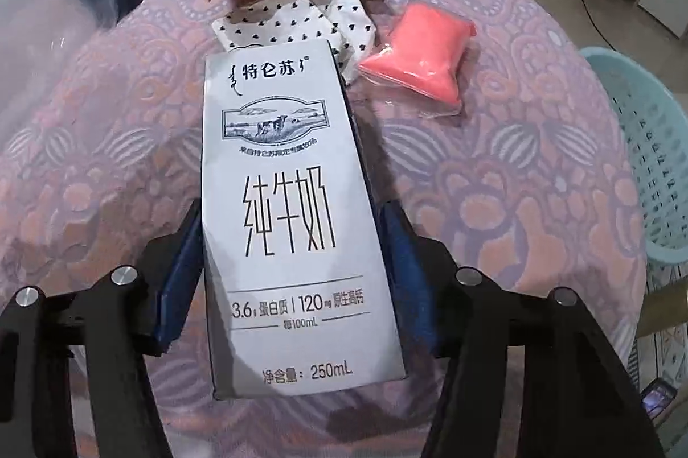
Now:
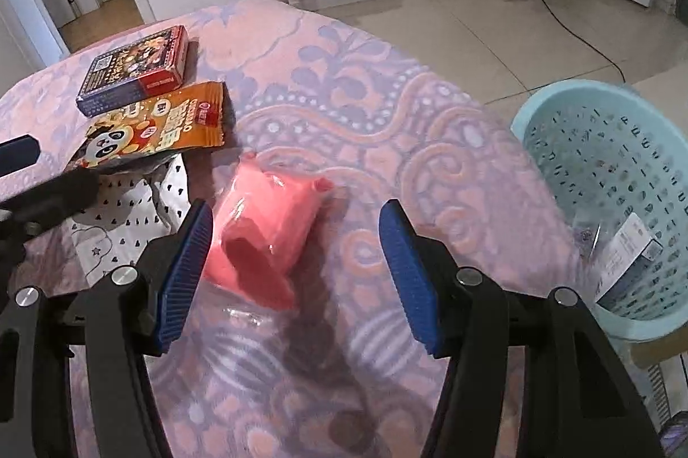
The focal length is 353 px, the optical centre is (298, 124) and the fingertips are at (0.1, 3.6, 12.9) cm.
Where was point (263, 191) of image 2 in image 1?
[436, 19]
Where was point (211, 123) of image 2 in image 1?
out of view
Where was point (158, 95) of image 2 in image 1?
out of view
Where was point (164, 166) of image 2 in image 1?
out of view
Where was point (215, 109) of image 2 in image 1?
out of view
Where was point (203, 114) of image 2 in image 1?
out of view
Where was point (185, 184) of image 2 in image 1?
[359, 3]
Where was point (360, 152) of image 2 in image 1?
[482, 25]
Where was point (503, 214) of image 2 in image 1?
[578, 89]
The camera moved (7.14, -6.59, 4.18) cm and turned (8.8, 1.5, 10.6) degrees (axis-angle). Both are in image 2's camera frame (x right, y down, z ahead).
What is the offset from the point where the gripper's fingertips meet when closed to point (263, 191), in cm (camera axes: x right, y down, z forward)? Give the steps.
Match in image 1: (436, 19)
Lens distortion: too large to triangulate
Estimated depth: about 13.5 cm
Right of the camera = (x - centre x) * depth / focal length = (263 - 298) * 13.5 / 353 = -1.3 cm
Down from the camera = (y - centre y) * depth / focal length = (191 - 124) * 13.5 / 353 = 2.6 cm
From the fingertips = (right, down, depth) - fingertips = (-1.3, 2.6, 13.5) - (0.1, 3.6, 12.9) = (-1.4, -1.0, 0.6) cm
Between the fingers? maybe
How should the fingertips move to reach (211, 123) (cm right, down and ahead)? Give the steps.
Match in image 1: out of view, so can't triangulate
Estimated depth: about 18.4 cm
Right of the camera: about -4.7 cm
Down from the camera: about -0.1 cm
From the fingertips = (right, down, depth) - fingertips = (-4.7, -0.1, 18.4) - (0.1, 3.6, 12.9) = (-4.8, -3.7, 5.5) cm
Between the fingers? no
